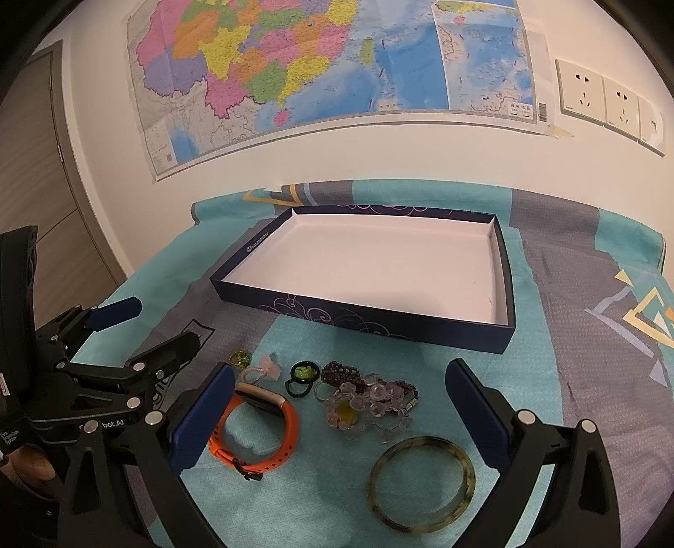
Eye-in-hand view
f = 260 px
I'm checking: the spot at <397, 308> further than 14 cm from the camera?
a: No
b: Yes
b
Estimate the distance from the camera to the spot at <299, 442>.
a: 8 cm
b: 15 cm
b
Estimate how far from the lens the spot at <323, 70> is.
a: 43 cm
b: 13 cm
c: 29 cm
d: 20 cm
c
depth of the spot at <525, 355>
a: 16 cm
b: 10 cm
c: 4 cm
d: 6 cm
a
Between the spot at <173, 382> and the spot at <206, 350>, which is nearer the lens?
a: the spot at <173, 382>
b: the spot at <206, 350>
a
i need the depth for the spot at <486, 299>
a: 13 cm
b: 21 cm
b
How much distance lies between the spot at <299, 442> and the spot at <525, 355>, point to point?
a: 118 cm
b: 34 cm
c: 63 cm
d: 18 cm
d
